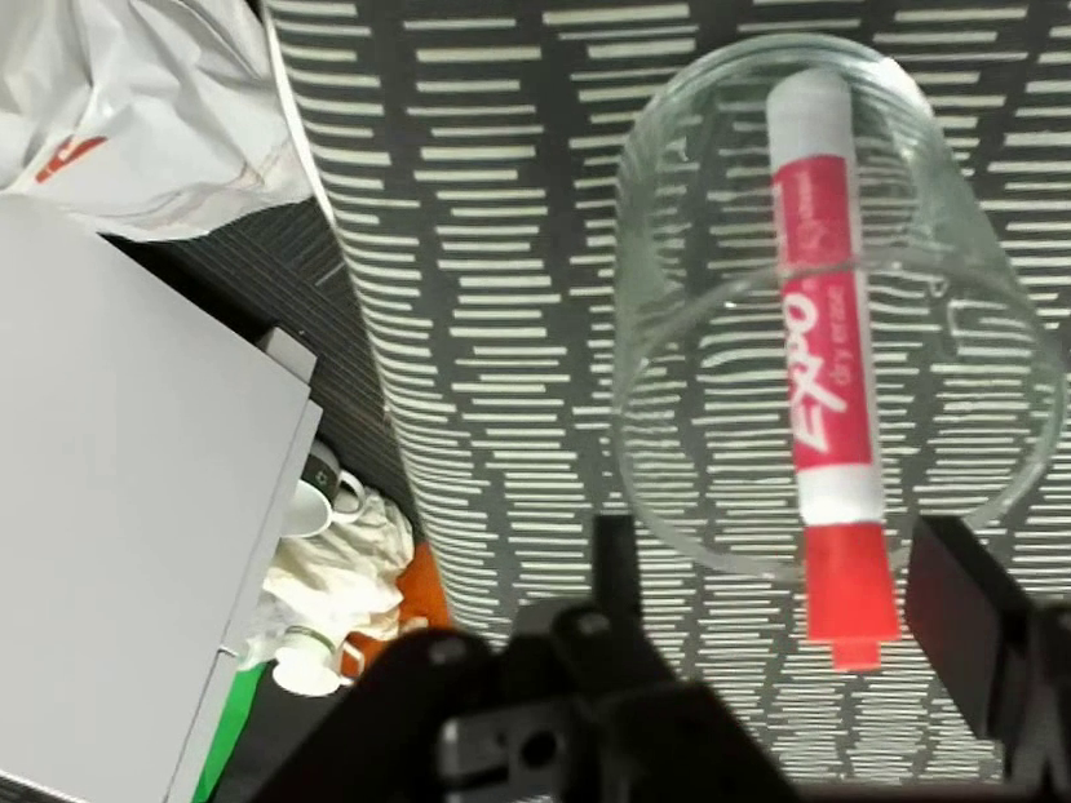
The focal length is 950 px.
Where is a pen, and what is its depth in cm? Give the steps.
Location: (830, 349)
Edge pixels: (805, 70), (856, 672)
Span in the image = sqrt((856 - 805)^2 + (672 - 70)^2) = 604 px
Real span: about 13.2 cm
Depth = focal length * real span / span in the image = 950 * 13.2 / 604 = 20.8 cm
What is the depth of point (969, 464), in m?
0.295
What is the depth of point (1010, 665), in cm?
12.8
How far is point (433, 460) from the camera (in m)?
0.300
